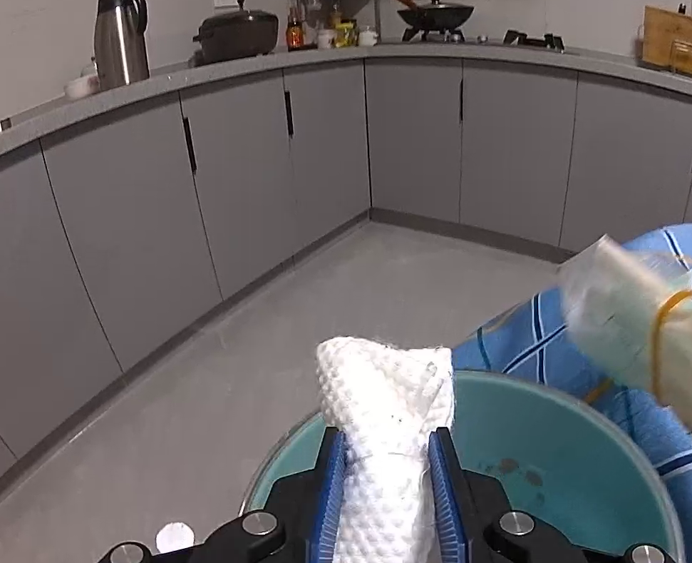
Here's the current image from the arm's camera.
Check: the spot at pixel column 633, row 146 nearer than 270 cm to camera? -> yes
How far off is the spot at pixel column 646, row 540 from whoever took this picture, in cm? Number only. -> 15.6
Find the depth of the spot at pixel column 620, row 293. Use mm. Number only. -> 117
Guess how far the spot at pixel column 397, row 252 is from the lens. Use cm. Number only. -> 170.1
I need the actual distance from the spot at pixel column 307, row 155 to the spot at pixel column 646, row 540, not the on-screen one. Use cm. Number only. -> 148.5
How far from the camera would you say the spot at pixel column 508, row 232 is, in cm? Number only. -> 159.9
